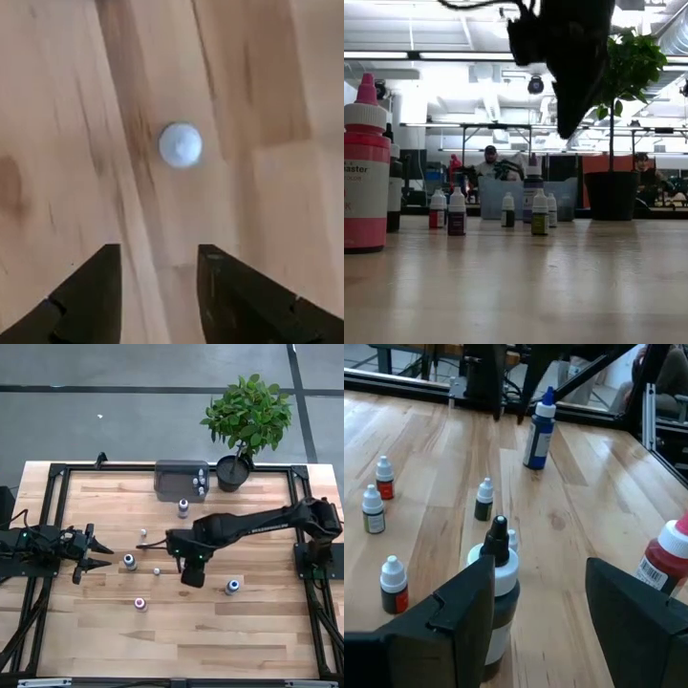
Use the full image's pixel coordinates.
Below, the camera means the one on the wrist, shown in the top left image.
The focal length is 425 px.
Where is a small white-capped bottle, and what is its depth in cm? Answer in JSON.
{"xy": [181, 144], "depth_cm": 16.7}
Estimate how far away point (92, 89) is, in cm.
20.6
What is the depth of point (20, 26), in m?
0.205
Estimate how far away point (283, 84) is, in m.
0.198
